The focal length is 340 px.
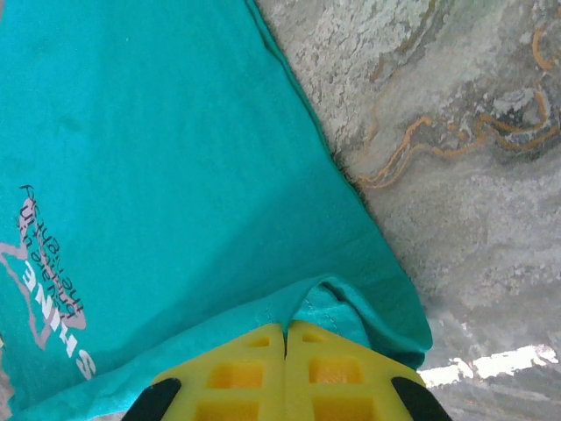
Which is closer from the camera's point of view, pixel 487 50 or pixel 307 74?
pixel 487 50

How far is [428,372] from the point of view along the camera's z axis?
151mm

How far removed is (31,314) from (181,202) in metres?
0.300

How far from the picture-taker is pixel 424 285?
0.473 ft

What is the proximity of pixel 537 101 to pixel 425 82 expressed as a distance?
37 mm

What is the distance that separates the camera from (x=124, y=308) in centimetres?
27.4

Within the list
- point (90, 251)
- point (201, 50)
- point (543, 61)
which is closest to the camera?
point (543, 61)

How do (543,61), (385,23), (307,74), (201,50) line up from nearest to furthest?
(543,61), (385,23), (307,74), (201,50)

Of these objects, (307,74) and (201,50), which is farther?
(201,50)

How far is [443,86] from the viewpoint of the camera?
0.126 m

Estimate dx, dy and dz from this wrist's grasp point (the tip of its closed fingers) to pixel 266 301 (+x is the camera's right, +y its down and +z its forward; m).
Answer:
(-0.009, 0.008, 0.071)

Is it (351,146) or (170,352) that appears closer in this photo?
(351,146)

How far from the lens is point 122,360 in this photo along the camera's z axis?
294 millimetres

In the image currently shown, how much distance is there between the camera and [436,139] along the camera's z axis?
0.429 feet

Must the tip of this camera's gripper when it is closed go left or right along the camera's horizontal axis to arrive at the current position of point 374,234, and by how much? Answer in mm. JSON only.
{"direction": "right", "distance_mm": 39}

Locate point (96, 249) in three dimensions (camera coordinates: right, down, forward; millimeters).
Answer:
(-151, 31, 277)

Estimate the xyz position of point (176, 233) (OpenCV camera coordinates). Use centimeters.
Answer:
(-6.8, 1.5, 22.1)

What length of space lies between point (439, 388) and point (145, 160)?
20.7 cm

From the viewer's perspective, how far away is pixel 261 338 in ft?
0.270

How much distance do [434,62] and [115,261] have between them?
252 mm

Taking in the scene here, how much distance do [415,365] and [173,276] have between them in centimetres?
15.9

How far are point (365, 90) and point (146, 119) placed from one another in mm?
140

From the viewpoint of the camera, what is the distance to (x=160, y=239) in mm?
231

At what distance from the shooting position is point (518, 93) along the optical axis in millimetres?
114

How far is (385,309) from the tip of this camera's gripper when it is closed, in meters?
0.068

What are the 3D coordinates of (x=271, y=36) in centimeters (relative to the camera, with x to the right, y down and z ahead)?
(-0.5, -8.1, 15.7)

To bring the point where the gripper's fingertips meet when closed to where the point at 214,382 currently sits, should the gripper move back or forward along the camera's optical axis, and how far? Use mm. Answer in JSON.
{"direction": "back", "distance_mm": 25}
